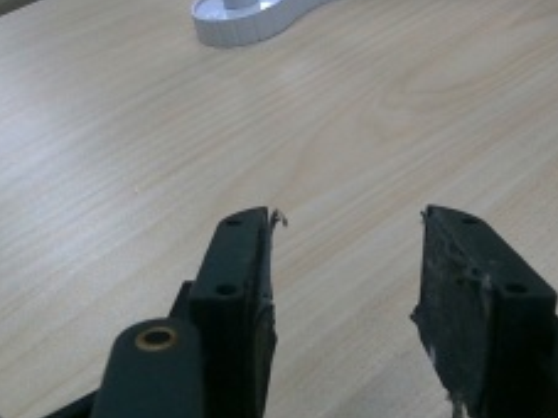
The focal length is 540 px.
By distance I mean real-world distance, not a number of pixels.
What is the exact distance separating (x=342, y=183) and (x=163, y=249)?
65 millimetres

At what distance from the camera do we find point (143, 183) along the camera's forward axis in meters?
0.211

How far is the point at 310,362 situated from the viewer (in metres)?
0.136

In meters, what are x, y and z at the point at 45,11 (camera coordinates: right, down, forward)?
(-0.172, -0.146, 0.402)

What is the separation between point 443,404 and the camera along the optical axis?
12.0 cm

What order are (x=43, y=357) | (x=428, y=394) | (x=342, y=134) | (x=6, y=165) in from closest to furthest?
(x=428, y=394)
(x=43, y=357)
(x=342, y=134)
(x=6, y=165)

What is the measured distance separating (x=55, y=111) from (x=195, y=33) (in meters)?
0.091

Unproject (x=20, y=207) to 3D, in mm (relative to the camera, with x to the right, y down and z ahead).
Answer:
(-102, 0, 217)

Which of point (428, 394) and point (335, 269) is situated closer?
point (428, 394)

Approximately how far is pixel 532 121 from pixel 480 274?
13.6 centimetres

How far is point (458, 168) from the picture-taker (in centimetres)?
17.8

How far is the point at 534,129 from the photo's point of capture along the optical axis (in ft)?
0.606

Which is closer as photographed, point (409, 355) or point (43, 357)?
point (409, 355)

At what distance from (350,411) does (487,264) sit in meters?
0.063

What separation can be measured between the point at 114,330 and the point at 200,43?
0.627 feet

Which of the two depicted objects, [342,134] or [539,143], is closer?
[539,143]

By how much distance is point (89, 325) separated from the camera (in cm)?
16.1

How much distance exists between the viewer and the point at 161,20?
0.338 metres

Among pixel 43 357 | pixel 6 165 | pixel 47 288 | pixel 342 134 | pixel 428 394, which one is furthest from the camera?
pixel 6 165

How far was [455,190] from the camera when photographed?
170mm

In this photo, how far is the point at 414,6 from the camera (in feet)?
0.917

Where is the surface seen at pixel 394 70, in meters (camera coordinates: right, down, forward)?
(0.051, -0.062, 0.234)

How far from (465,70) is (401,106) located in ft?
0.118
